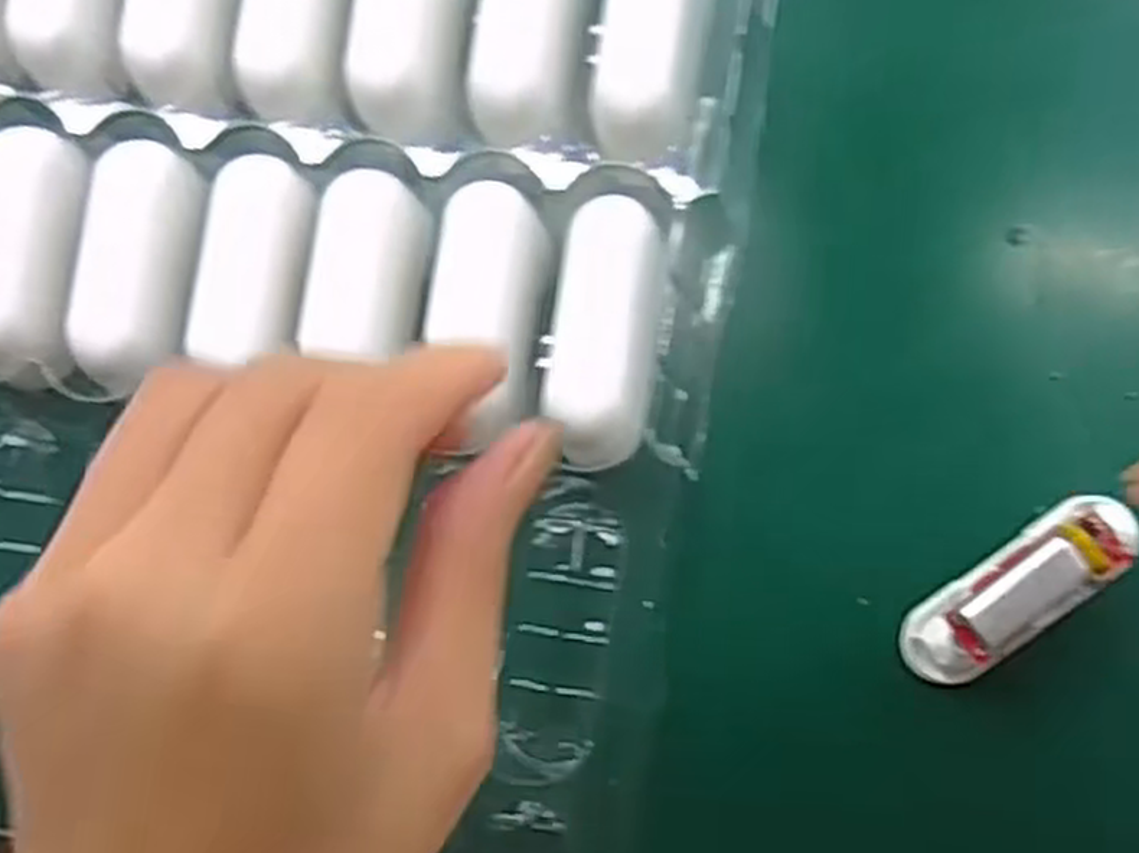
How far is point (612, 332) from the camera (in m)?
0.267
